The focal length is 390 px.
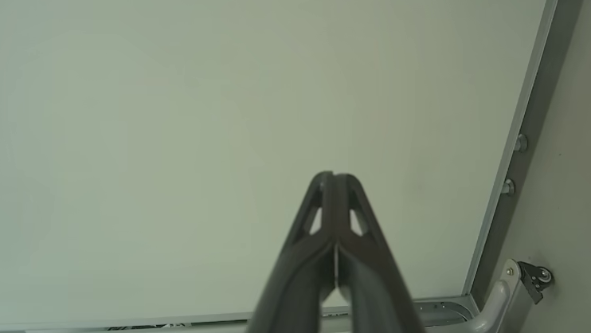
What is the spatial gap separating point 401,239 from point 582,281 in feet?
1.079

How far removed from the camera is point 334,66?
2.058 feet

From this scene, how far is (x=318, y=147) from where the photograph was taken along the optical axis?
0.705 meters

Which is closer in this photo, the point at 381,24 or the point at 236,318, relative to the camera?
the point at 381,24

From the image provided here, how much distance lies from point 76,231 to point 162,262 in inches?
6.72

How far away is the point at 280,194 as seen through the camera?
2.482ft

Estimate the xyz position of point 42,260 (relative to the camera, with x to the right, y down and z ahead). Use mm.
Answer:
(-505, 189, 811)

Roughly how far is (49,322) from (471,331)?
3.018 ft

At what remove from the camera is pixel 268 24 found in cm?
59.3

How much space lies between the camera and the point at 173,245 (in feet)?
2.639

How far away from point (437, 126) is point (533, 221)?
0.295 metres

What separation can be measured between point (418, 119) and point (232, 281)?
1.708ft

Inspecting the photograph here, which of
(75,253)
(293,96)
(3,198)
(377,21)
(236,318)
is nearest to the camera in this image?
(377,21)

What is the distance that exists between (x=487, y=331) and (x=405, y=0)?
66.5cm

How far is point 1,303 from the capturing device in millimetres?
870

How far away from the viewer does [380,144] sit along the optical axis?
0.705 meters

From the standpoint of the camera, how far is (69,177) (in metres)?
0.708

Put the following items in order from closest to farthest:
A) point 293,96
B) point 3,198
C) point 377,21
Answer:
point 377,21 < point 293,96 < point 3,198

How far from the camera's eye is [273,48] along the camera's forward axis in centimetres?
61.3

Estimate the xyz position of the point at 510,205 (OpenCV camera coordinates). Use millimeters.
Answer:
(474, 88, 833)

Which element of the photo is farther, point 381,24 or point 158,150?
point 158,150

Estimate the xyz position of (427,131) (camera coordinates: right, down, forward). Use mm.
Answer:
(239, -64, 692)
